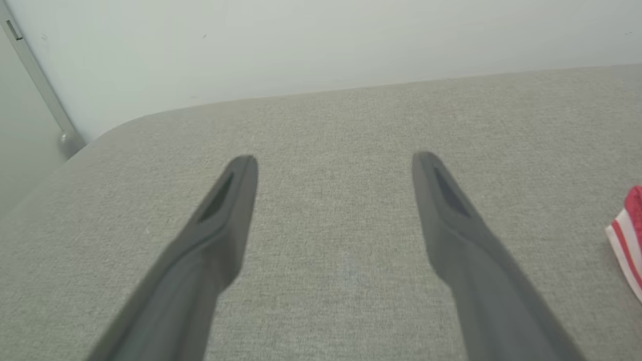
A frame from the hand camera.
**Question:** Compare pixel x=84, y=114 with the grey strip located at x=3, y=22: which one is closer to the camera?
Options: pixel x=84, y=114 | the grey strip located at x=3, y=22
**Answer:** the grey strip located at x=3, y=22

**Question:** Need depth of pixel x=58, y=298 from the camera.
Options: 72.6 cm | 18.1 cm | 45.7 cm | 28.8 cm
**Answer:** 28.8 cm

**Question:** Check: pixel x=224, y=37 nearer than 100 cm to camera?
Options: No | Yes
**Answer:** Yes

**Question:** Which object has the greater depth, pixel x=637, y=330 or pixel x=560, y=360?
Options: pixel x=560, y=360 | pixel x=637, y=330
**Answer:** pixel x=637, y=330

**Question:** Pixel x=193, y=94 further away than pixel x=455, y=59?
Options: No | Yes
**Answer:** Yes

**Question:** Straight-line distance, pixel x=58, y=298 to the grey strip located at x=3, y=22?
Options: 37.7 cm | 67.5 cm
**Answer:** 67.5 cm

